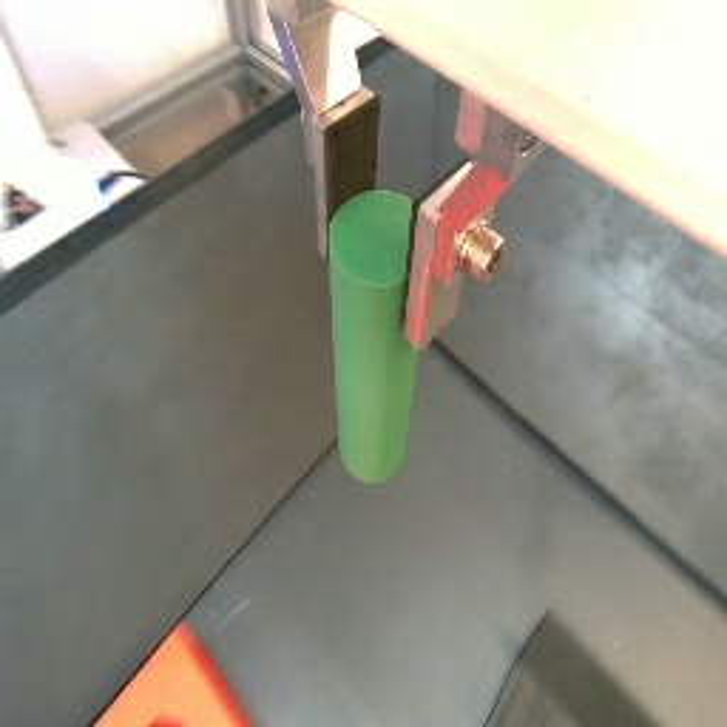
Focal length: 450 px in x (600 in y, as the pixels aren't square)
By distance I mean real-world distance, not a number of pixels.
The distance from the spot at (35, 174) to the spot at (475, 347) is 44.0 cm.
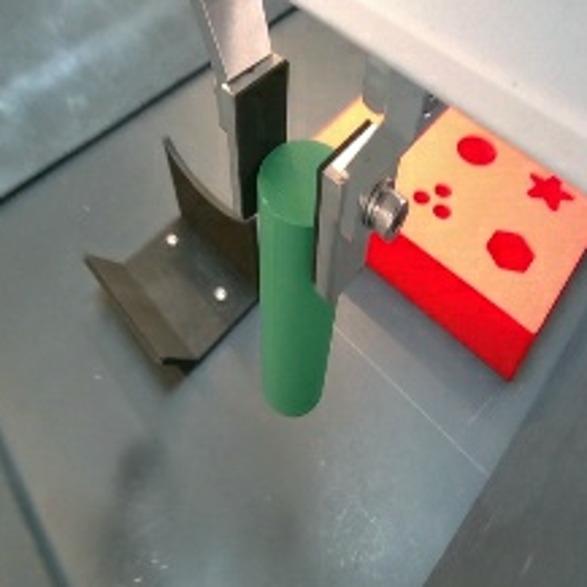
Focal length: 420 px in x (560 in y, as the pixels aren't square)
The distance from the spot at (247, 415) to the spot at (269, 499) is 5.3 cm.
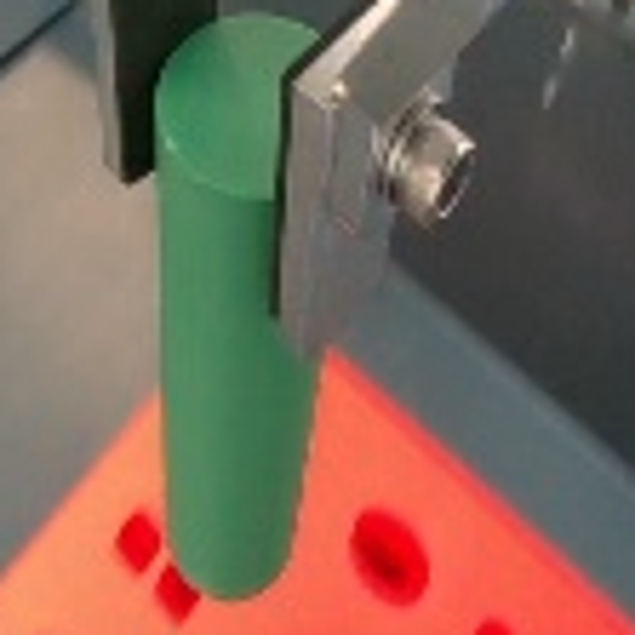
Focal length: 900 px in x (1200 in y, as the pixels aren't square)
The distance from the spot at (197, 386) to the spot at (449, 294) is 37.4 cm.
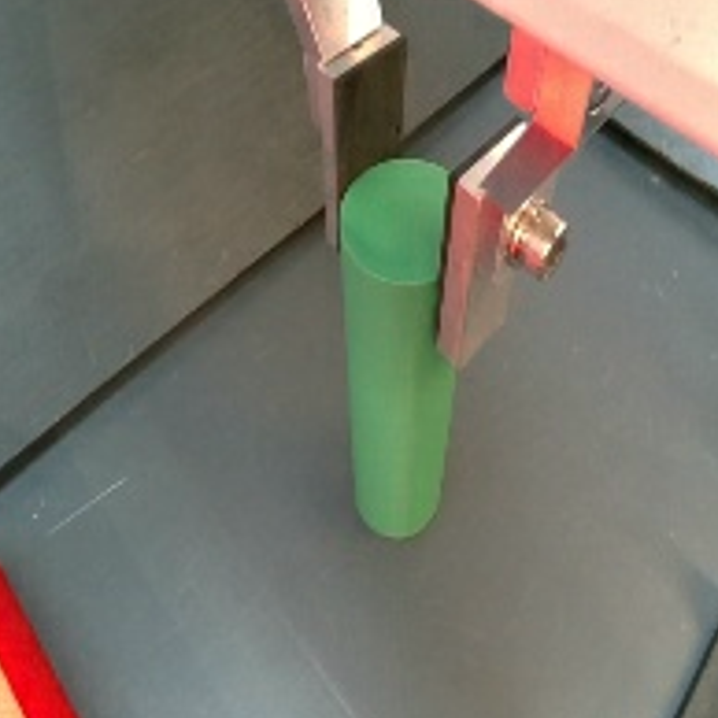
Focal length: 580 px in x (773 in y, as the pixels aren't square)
The distance from the spot at (660, 412) to the spot at (582, 194) is 10.0 cm.
